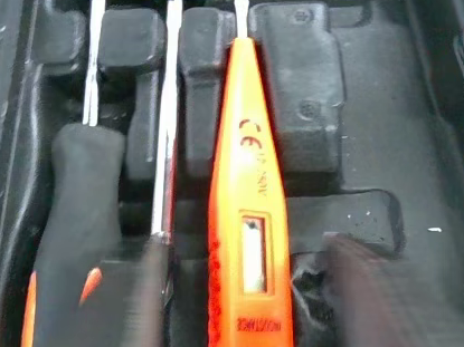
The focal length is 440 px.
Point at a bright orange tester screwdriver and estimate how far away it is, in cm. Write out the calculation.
Position in the image: (239, 280)
Edges: (208, 236), (287, 233)
Size in pixels = sqrt((287 - 208)^2 + (236 - 233)^2) = 79 px
True size ≈ 1.9 cm
Distance from the camera = focal length * true size / size in pixels = 440 * 1.9 / 79 = 10.6 cm
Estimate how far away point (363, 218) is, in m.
0.117
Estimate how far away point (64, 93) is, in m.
0.126
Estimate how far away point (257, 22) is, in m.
0.122
